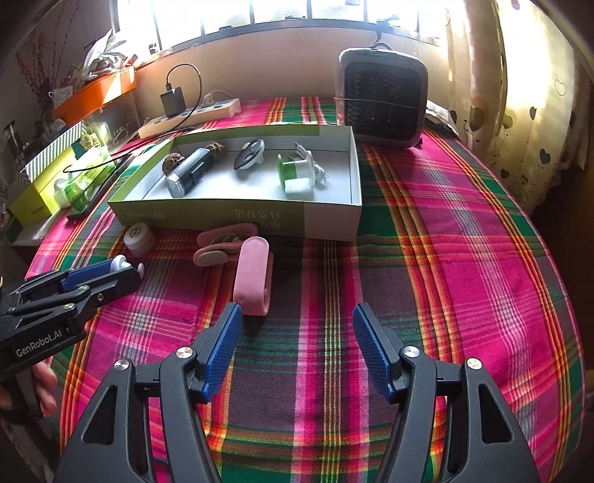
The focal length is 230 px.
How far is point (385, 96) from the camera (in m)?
0.21
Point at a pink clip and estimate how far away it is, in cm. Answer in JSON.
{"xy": [254, 265], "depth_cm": 13.1}
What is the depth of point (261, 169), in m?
0.24
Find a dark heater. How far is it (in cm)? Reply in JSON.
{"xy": [380, 86], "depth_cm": 20.4}
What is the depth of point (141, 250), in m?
0.17
